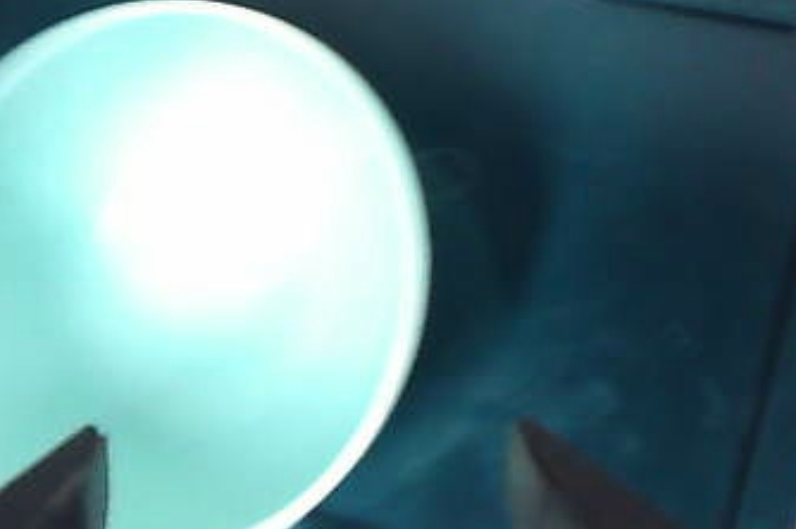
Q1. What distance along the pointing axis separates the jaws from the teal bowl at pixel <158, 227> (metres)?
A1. The teal bowl at pixel <158, 227> is 0.158 m ahead.

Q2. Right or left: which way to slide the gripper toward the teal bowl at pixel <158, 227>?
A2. I'd say left.

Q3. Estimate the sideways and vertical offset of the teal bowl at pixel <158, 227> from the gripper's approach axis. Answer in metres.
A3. To line the gripper up with the teal bowl at pixel <158, 227> in its own frame, it should move 0.039 m to the left and 0.037 m down.

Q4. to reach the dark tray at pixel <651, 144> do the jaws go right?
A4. yes

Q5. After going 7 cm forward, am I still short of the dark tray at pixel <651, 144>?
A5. yes

